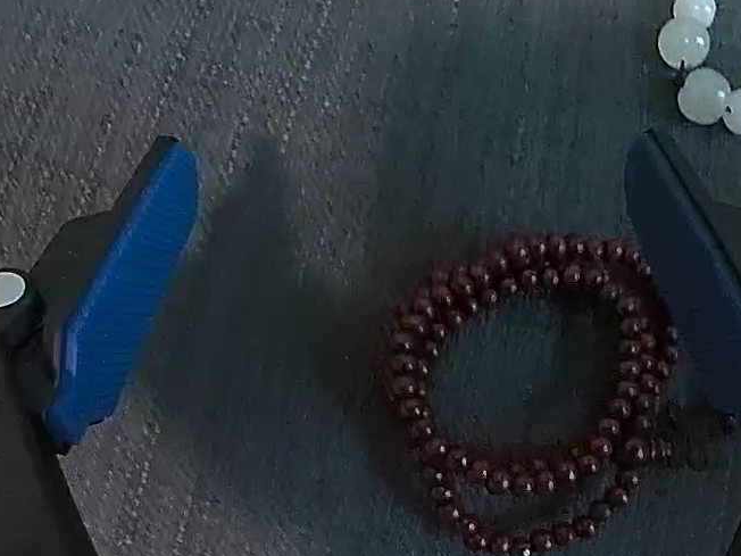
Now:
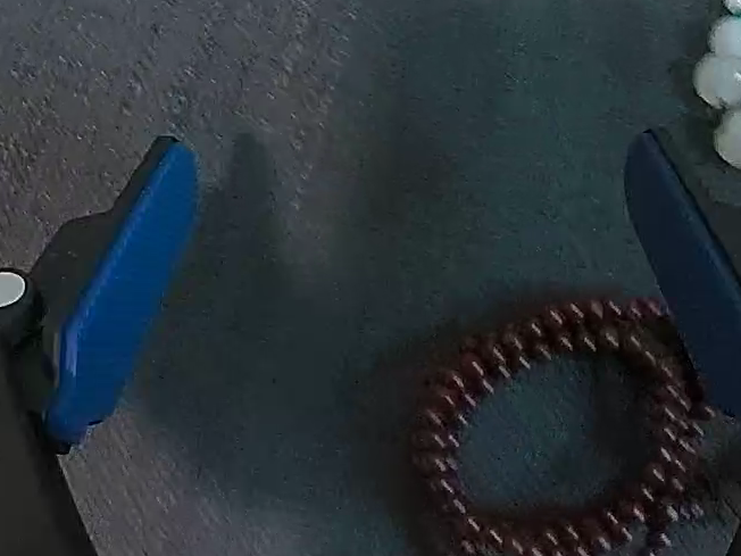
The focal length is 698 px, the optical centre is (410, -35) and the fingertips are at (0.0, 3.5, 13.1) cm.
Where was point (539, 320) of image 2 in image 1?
[505, 253]
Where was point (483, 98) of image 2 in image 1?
[459, 71]
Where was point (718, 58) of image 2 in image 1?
[680, 24]
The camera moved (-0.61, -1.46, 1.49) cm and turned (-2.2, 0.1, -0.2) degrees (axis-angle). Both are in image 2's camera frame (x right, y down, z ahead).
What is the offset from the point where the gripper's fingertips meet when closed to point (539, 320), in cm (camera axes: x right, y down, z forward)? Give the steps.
Match in image 1: (505, 253)
Lens distortion: too large to triangulate
Depth by eye ≈ 12.6 cm
Right of the camera ≈ 2.6 cm
Down from the camera ≈ 7.2 cm
From the fingertips = (right, down, depth) - fingertips = (2.6, 7.2, 12.6) - (0.0, 3.5, 13.1) = (2.6, 3.7, -0.5) cm
Is that point where the fingertips would close? no
